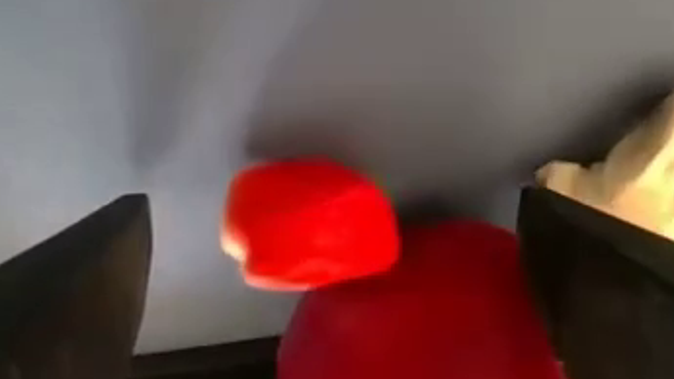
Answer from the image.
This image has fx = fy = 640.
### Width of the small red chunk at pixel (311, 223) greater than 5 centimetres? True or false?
false

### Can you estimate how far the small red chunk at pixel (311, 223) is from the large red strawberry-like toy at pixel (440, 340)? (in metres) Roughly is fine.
0.03 metres

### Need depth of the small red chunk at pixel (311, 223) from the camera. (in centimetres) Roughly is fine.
10 centimetres

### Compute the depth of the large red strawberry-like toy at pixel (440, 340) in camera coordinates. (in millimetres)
101 millimetres

